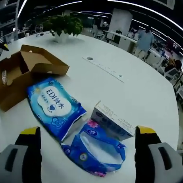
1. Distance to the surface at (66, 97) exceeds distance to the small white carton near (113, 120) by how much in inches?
2 inches.
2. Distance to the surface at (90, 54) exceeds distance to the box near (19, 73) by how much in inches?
9 inches.
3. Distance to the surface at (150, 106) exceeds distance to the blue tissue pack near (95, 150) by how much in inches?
7 inches.
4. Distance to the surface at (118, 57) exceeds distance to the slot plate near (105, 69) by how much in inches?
7 inches.
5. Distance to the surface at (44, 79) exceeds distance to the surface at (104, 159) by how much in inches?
5 inches.
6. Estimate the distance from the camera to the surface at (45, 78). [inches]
10 inches.
